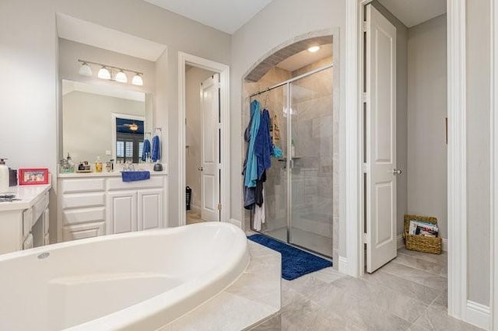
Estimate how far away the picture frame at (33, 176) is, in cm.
212.7
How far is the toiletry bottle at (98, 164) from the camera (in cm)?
284.2
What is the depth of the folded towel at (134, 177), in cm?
267.0
